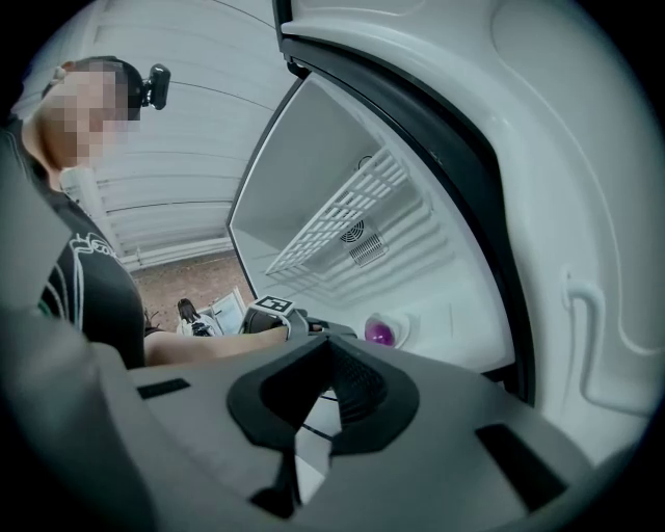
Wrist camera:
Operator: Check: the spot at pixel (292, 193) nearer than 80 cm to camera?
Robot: yes
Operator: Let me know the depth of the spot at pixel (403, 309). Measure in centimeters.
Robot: 34.6 cm
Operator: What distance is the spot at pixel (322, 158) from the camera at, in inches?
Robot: 11.8 in
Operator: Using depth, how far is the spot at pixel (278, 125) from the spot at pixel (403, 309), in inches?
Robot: 17.5 in
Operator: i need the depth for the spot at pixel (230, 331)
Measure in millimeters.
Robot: 1591 mm
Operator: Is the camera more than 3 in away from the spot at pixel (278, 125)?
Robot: yes
